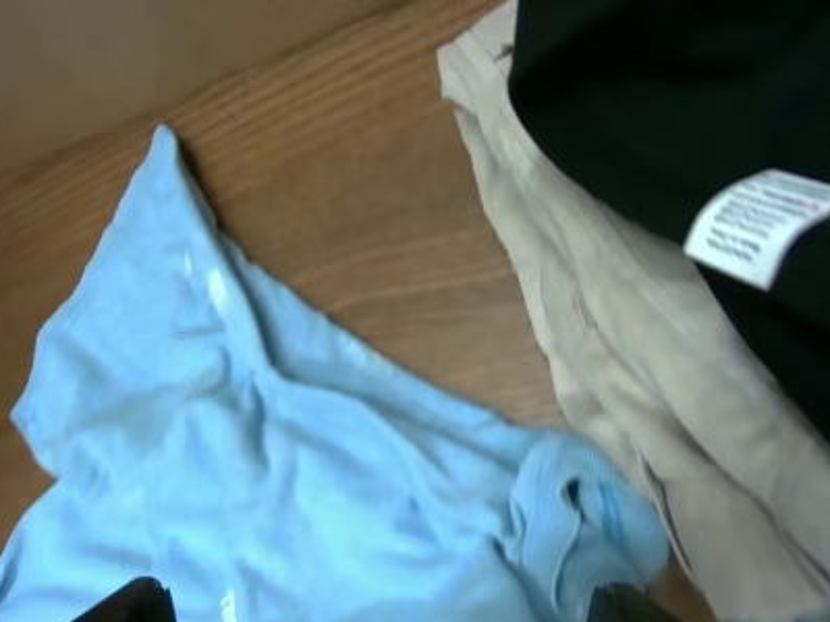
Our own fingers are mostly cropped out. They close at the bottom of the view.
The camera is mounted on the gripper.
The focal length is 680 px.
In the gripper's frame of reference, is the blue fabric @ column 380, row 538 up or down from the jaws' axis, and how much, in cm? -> 12.1 down
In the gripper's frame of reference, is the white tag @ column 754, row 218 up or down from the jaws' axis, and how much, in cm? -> 3.8 up
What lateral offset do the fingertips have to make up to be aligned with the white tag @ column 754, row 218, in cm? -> 8.8 to the right
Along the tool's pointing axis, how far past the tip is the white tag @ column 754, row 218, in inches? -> 3.4
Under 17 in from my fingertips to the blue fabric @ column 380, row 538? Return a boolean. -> True
